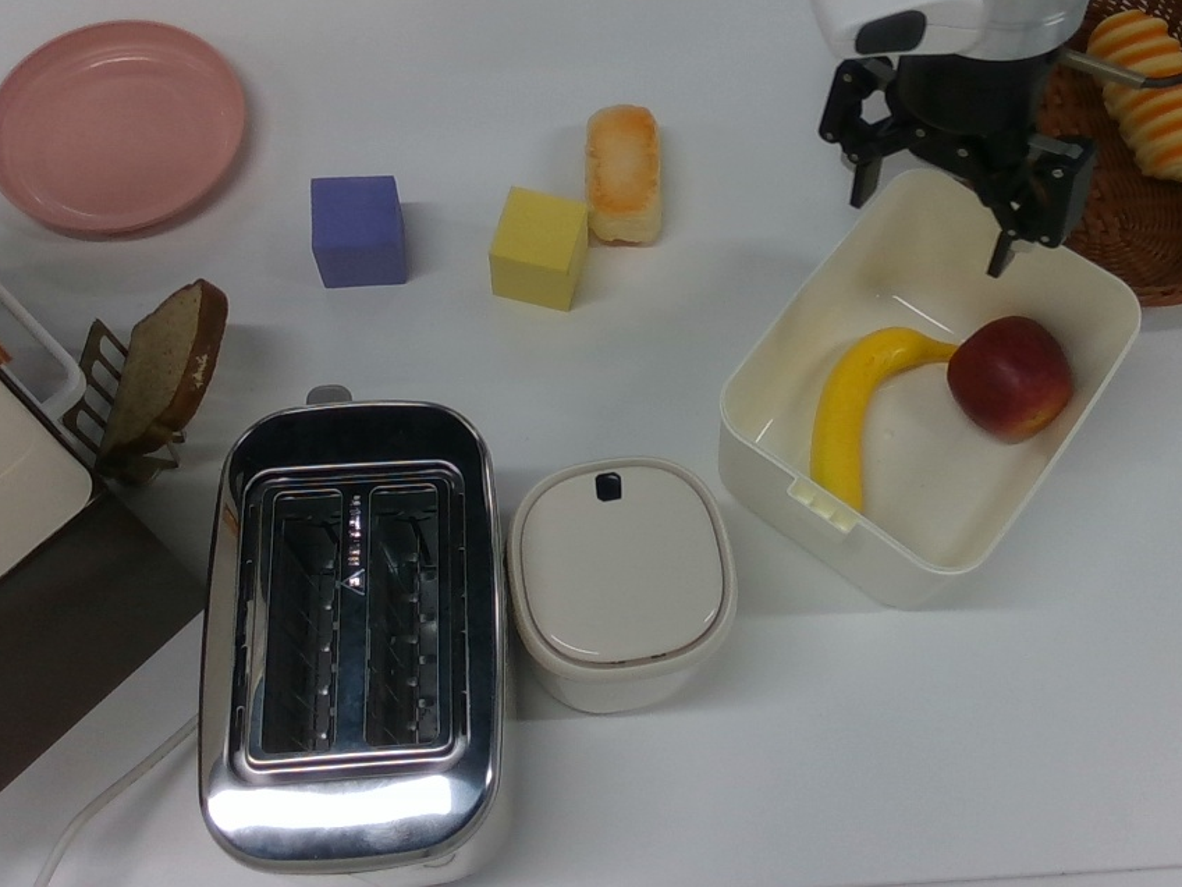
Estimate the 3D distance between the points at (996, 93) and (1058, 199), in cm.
7.7
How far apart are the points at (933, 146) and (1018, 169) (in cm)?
4.8
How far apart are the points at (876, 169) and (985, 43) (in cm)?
17.3
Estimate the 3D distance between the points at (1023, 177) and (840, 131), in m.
0.106
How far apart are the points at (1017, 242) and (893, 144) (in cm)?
8.9
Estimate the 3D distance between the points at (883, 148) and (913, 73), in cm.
7.7
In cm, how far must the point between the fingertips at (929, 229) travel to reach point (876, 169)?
4.8
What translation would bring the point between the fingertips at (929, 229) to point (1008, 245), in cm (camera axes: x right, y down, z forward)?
3.4, 1.5, -4.2
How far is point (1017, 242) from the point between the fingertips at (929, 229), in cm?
6.2
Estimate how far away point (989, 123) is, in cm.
61.9
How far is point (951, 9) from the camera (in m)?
0.555
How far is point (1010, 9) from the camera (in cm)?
55.2
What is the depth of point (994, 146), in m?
0.649
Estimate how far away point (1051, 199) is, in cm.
64.9
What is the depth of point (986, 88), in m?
0.599
